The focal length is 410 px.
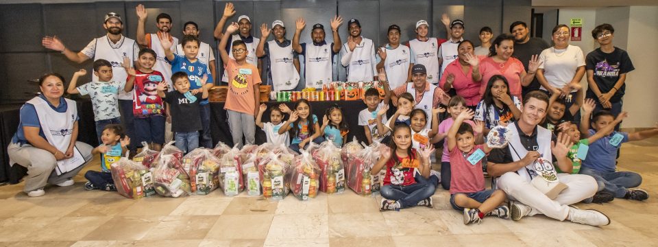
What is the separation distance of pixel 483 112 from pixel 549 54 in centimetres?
150

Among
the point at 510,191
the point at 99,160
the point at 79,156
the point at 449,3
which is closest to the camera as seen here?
the point at 510,191

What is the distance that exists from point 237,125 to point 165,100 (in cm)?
89

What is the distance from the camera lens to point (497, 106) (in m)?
4.26

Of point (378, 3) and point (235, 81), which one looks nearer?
point (235, 81)

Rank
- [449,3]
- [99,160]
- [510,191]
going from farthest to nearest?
1. [449,3]
2. [99,160]
3. [510,191]

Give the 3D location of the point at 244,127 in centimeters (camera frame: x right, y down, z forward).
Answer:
(-107, 6, 521)

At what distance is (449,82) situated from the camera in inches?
201

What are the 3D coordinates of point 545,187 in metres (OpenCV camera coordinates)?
(1.72, 0.51, 3.27)

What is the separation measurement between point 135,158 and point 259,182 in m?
1.33

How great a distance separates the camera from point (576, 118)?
17.9 feet

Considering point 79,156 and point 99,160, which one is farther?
point 99,160

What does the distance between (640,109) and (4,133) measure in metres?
11.0

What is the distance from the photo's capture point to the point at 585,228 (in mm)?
3049

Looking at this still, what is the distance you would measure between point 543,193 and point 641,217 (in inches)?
31.8

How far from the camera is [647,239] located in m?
2.87

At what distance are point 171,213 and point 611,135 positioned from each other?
13.8 ft

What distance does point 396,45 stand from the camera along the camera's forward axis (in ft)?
20.2

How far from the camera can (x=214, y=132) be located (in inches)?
221

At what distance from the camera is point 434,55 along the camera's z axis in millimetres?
6379

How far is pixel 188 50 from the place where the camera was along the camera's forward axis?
509cm

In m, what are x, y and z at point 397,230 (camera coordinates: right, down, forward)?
(0.52, 0.80, 3.08)
